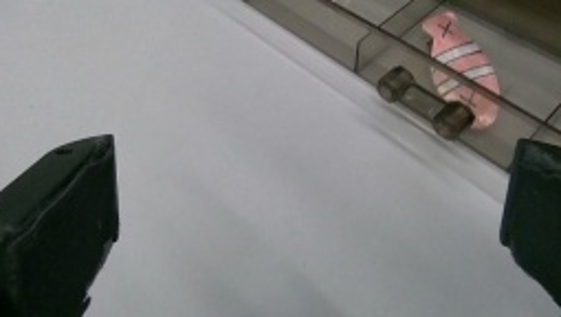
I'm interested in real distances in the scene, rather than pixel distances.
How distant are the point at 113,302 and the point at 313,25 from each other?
13.4 cm

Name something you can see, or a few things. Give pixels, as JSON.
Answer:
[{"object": "pulled-out smoky clear-plastic drawer", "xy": [368, 3]}]

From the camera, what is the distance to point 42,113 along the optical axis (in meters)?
0.196

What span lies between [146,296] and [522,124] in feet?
0.429

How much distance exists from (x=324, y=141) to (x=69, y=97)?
4.35 inches

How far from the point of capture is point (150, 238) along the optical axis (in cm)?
16.2

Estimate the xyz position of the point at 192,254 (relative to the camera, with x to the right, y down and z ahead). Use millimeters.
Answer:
(-29, 31, 159)

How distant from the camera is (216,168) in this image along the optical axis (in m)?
0.178

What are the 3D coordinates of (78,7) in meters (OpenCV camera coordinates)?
(-0.105, -0.078, 0.237)

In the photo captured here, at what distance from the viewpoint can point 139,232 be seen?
0.164m

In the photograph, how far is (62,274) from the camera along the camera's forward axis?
71 millimetres

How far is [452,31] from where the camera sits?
20.2cm

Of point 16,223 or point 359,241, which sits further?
point 359,241

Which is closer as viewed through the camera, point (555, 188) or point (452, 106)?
point (555, 188)

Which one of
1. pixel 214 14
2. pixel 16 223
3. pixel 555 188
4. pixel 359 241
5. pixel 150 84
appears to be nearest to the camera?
pixel 16 223

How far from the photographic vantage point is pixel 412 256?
157mm

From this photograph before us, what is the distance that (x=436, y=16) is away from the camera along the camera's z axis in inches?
8.16

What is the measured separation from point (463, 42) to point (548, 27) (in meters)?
0.049
